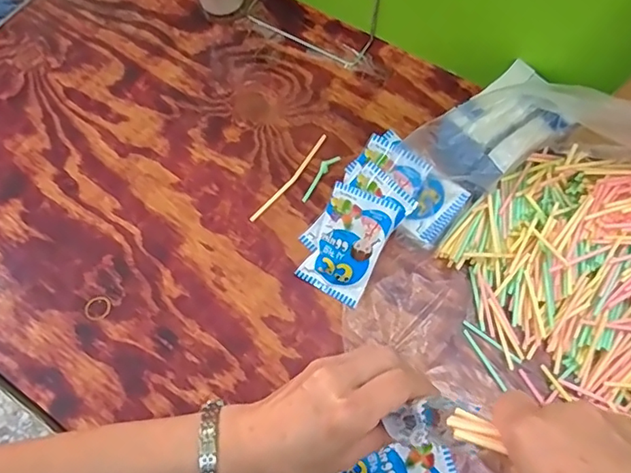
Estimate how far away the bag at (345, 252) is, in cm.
50.2
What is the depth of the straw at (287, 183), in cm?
55.0
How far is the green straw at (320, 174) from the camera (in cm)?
55.1
